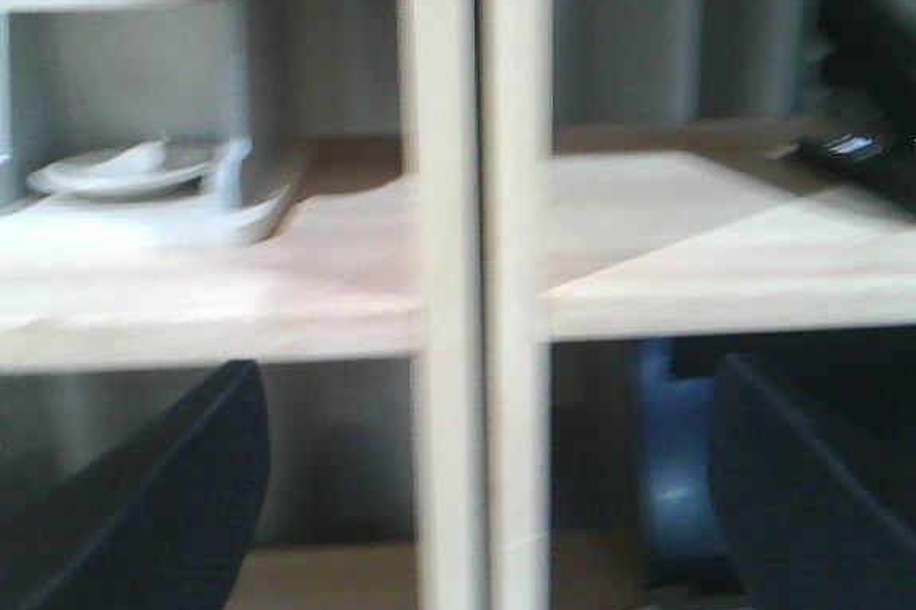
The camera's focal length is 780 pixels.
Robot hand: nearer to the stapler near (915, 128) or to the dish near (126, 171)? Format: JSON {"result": "stapler"}
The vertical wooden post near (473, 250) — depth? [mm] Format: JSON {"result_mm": 263}
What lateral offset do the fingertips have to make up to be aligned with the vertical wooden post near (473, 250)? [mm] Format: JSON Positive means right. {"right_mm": -4}
